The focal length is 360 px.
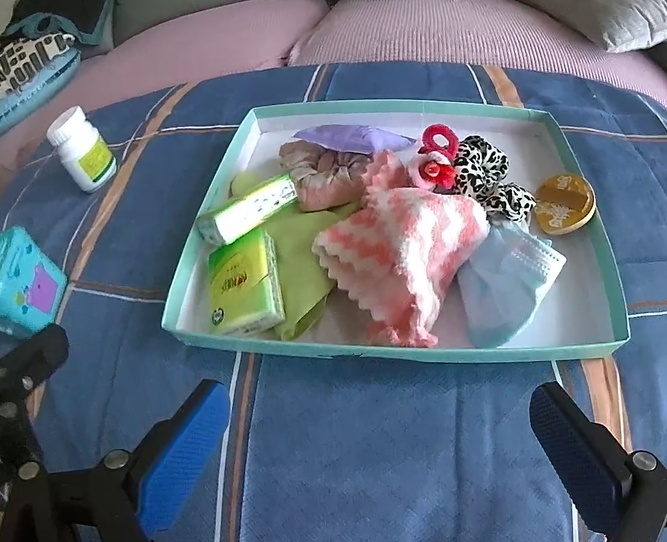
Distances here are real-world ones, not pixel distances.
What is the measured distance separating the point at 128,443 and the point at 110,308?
115 mm

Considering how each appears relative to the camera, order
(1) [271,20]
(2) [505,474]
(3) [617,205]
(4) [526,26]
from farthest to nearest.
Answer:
(1) [271,20] → (4) [526,26] → (3) [617,205] → (2) [505,474]

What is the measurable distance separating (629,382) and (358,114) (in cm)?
31.4

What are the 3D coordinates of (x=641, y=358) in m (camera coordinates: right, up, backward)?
(0.201, -0.058, -0.170)

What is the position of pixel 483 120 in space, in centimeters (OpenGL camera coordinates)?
(13.7, 14.3, -29.8)

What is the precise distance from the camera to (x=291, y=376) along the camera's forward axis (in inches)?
8.29

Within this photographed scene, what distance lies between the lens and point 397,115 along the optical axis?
1.023ft

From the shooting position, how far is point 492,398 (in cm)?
18.2

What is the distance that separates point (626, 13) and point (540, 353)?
622 millimetres

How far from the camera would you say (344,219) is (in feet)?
0.813

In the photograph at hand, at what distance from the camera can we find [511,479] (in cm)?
15.4

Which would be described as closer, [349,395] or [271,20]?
[349,395]

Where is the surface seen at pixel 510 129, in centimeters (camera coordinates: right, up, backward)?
(16.6, 13.7, -29.7)

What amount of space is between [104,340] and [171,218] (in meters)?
0.123

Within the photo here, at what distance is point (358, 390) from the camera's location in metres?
0.199

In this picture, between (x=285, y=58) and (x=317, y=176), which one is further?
(x=285, y=58)

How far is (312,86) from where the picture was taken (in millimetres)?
394

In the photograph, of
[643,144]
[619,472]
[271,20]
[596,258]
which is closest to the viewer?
[619,472]

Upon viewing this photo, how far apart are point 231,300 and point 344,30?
1.726ft

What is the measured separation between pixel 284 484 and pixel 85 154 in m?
0.391

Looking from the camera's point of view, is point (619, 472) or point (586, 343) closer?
point (619, 472)

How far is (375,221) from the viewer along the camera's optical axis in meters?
0.206

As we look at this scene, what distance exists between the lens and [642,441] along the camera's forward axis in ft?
0.463
